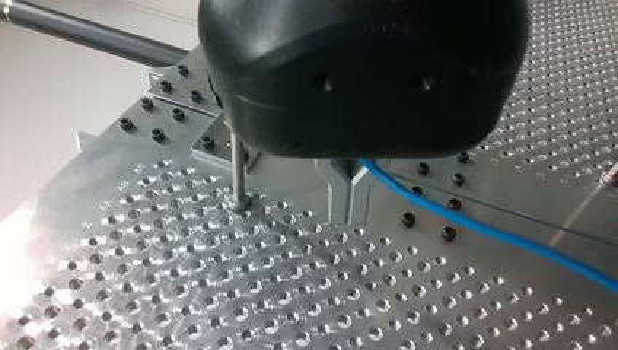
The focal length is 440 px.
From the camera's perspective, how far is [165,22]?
1.766 metres

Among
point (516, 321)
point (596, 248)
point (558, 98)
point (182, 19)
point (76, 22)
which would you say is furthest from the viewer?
point (182, 19)

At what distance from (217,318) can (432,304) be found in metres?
0.136

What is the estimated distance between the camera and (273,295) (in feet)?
0.914

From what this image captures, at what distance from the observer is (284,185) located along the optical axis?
343 millimetres

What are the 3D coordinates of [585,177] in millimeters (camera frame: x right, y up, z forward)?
(238, 10, 390)

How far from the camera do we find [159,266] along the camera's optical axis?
0.283 meters

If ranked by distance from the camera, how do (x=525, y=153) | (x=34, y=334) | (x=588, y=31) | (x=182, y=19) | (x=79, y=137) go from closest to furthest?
(x=34, y=334) < (x=79, y=137) < (x=525, y=153) < (x=588, y=31) < (x=182, y=19)

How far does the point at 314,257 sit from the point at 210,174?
10.6cm

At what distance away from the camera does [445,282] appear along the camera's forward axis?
299 millimetres

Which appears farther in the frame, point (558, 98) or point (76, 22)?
point (76, 22)

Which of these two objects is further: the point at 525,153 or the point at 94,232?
the point at 525,153

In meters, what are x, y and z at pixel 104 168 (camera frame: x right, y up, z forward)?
(-0.158, 0.015, 0.335)

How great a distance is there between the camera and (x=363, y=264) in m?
0.302

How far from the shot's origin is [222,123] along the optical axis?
0.375 meters

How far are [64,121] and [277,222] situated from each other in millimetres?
1294

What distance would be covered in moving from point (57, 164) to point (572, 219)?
1295 mm

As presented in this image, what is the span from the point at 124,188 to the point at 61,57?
1514 mm

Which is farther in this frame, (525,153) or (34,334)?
(525,153)

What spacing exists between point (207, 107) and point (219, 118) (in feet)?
0.080

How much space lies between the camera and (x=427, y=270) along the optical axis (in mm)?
306

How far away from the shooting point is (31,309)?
254 millimetres

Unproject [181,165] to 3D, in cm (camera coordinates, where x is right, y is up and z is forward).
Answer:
(-10.3, 1.8, 34.4)
